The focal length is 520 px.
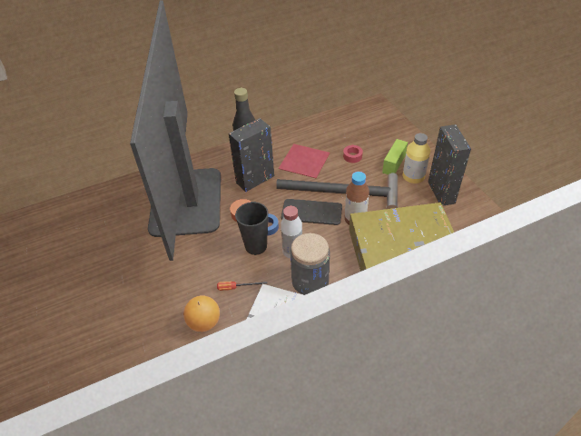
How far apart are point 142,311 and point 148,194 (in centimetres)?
29.2

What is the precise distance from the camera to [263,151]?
4.175 feet

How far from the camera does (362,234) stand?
113.7cm

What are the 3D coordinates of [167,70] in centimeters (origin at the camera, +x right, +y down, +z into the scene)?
(-27.5, -32.9, 117.0)

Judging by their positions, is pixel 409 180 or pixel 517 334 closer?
pixel 517 334

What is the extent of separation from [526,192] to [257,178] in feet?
4.639

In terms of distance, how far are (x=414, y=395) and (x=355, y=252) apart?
57.8 centimetres

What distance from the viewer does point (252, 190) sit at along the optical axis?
1325 mm

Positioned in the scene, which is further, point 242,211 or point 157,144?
point 242,211

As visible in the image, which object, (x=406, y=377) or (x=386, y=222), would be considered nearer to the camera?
(x=406, y=377)

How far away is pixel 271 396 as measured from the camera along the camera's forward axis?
1.448ft

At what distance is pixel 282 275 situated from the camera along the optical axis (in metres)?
1.144

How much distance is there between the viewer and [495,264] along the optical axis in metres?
0.459

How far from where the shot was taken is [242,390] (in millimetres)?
410

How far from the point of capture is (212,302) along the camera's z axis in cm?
103.9

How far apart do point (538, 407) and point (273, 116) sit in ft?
6.343

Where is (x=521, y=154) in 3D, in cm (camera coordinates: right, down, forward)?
(105.1, -28.7, 238.4)
